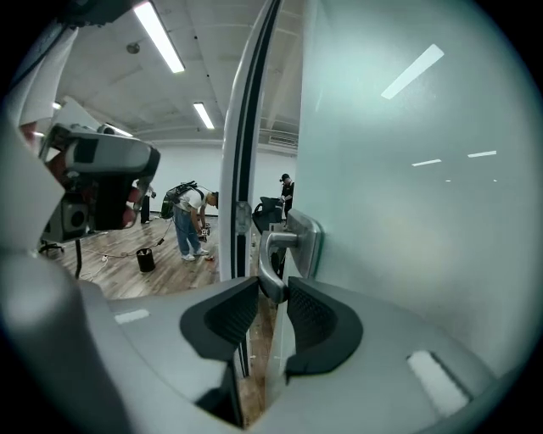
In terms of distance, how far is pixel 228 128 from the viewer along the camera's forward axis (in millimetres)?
233

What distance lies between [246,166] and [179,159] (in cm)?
509.3

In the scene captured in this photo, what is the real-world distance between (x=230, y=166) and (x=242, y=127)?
0.302 feet

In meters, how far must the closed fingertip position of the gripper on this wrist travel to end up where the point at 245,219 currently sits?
0.187

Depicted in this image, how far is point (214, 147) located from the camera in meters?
3.926

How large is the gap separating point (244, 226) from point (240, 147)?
0.173m

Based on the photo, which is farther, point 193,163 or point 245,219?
point 193,163

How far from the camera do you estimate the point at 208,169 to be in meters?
4.023

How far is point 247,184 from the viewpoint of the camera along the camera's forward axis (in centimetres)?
27.5

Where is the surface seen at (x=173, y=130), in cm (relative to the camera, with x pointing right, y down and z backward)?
(-346.3, -290.4, -338.8)

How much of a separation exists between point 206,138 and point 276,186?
2947 millimetres

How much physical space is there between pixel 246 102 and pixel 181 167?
497.0 centimetres

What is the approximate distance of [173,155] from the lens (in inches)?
145.92

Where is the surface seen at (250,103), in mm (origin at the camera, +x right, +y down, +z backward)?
(-49, -251, -239)

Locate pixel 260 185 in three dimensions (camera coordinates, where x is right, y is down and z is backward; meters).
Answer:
(-0.402, -0.949, -4.238)

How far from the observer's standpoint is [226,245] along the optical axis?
0.270 meters

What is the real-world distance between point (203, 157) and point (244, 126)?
4686 millimetres

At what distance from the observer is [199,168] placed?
3967 mm

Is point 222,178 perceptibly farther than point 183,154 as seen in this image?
No

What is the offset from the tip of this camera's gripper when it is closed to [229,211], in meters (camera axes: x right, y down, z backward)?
(-0.083, -0.057, -0.157)

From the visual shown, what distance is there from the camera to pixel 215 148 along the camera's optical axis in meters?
3.945

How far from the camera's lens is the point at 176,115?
296.8cm
